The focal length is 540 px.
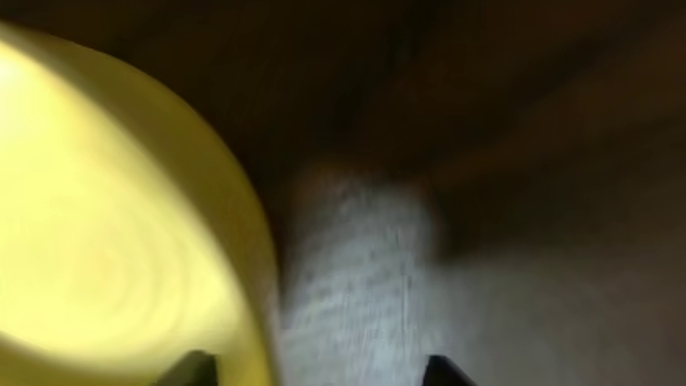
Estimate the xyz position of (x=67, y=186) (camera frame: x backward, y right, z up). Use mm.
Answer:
(-111, -58, 1)

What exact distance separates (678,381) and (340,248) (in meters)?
0.075

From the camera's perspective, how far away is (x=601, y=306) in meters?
0.111

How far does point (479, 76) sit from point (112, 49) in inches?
2.76

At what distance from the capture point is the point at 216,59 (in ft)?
0.337

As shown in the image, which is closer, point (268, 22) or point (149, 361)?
point (268, 22)

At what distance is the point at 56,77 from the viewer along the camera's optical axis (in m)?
0.103

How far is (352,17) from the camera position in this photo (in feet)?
0.321

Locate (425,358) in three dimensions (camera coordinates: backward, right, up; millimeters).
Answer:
(-119, 18, -36)

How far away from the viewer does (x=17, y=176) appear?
0.111 m

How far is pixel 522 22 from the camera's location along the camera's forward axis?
0.312ft

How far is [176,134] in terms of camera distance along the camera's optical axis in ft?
0.339

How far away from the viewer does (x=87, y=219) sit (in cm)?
11.3

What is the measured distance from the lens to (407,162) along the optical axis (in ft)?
0.345

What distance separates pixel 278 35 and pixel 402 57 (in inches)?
0.91

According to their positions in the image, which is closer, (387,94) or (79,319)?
(387,94)

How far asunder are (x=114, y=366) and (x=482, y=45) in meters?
0.108

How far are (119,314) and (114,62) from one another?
0.184 feet

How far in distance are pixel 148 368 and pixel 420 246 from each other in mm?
71

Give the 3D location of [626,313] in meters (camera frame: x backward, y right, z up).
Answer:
(-0.110, 0.056, -0.024)

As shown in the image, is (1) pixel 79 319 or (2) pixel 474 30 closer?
(2) pixel 474 30
